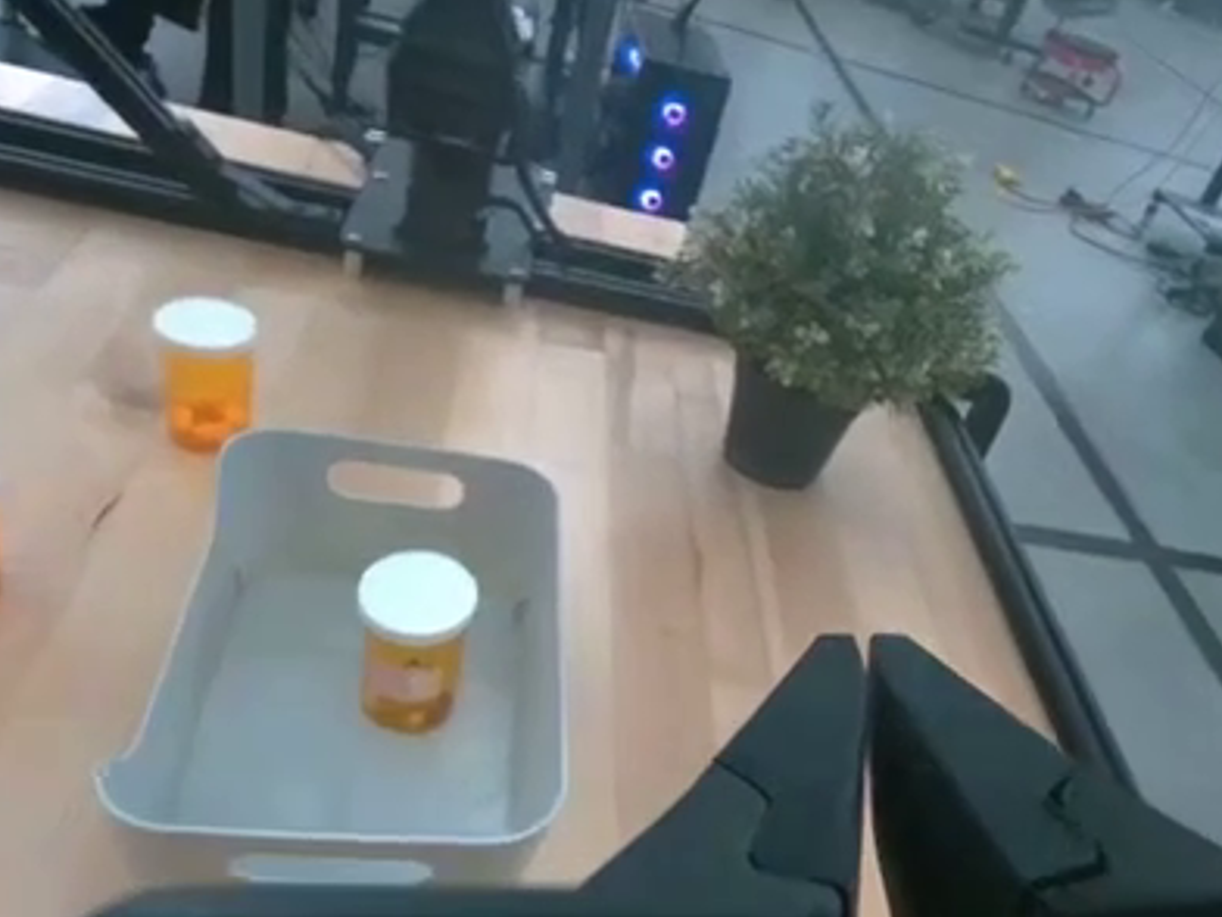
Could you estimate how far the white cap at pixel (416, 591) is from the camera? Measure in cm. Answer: I'd estimate 40 cm.
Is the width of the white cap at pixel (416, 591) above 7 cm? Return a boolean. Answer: false
